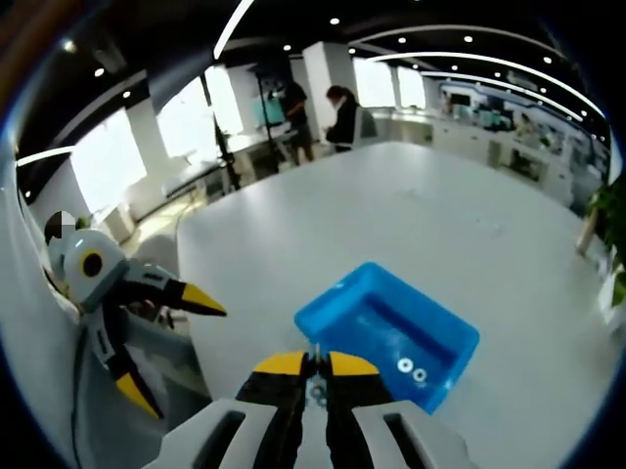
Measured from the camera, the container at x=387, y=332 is 23 cm away.
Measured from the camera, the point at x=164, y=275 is 18 cm away.
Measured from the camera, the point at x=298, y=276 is 34 cm away.
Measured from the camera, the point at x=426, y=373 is 18 cm away.
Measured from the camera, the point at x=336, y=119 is 153 cm away.
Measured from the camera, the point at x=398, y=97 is 390 cm away.
